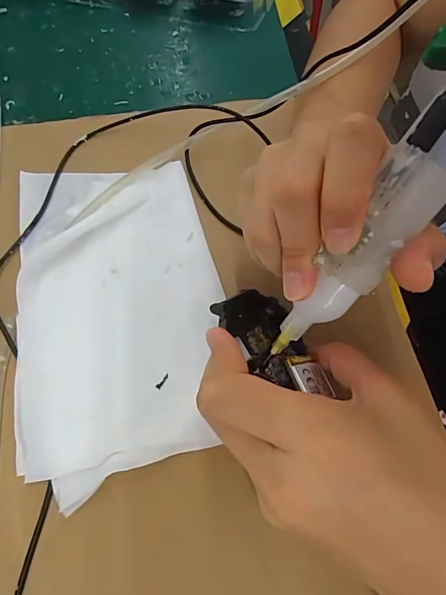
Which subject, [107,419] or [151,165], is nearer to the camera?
[107,419]

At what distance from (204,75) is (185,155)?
102 millimetres

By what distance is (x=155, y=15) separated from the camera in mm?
337

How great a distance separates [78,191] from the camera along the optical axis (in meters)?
0.258

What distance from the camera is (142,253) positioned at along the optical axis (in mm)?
240

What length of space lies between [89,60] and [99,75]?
0.074 feet

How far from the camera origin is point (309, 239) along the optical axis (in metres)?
0.149

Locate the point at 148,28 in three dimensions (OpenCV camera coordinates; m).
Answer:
(-0.072, -0.254, 0.332)

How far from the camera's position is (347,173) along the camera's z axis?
0.417 ft

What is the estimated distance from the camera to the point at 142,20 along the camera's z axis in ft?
1.096

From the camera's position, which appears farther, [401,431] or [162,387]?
[162,387]

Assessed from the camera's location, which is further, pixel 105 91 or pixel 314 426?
pixel 105 91

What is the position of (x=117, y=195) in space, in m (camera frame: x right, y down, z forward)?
(-0.071, -0.071, 0.248)

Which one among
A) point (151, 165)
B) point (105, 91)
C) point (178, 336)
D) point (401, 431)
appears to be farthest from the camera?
point (105, 91)

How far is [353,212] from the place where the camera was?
132mm

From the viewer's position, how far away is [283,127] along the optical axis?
26.2 centimetres

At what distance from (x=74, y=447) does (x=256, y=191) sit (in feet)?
0.486

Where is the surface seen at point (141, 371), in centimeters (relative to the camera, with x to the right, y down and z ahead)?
(-4.6, 3.6, 21.8)

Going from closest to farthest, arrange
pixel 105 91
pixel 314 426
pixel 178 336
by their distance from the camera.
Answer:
pixel 314 426 → pixel 178 336 → pixel 105 91

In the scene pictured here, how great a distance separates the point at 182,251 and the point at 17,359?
109 mm

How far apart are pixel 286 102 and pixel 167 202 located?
4.18 inches

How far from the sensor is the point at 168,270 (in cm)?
23.9

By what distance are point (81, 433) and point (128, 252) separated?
10.2 cm
